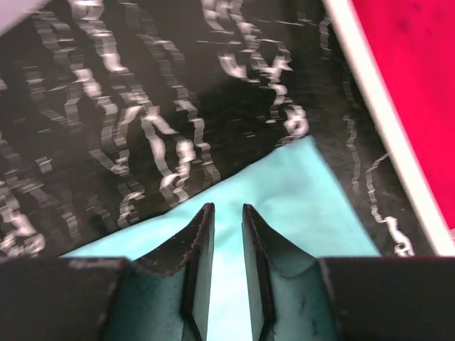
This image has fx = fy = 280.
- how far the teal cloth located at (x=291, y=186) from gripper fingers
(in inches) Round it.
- 5 in
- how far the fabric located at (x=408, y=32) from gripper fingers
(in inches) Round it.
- 8 in
